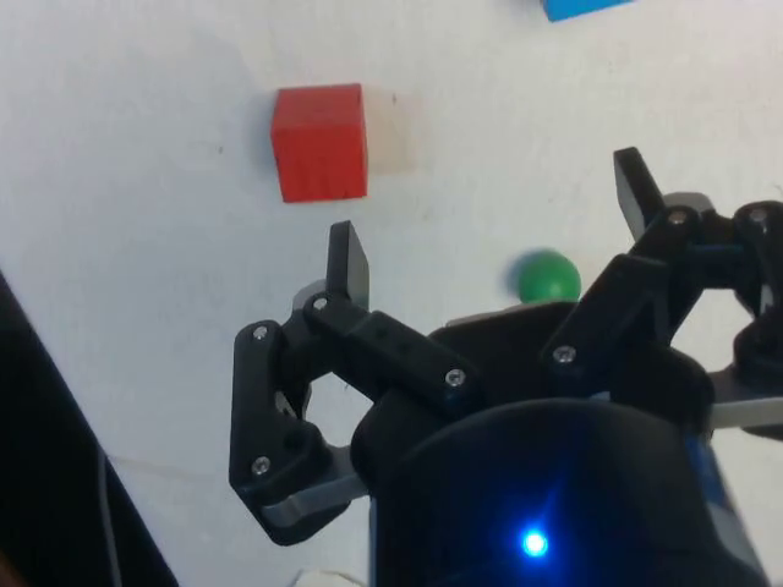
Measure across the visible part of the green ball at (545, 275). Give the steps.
Real size ≈ 4.0 cm
Endpoints: (519, 277), (579, 274)
Size in pixels = √((579 − 519)² + (277 − 274)²) = 60 px
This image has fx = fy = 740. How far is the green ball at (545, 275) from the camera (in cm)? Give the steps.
Depth = focal length × real size / size in pixels = 740 × 4.0 / 60 = 49.3 cm
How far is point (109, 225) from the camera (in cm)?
50.3
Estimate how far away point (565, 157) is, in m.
0.47
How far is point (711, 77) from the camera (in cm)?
43.8
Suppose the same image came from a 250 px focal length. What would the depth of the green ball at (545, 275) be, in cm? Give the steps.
Depth = focal length × real size / size in pixels = 250 × 4.0 / 60 = 16.7 cm
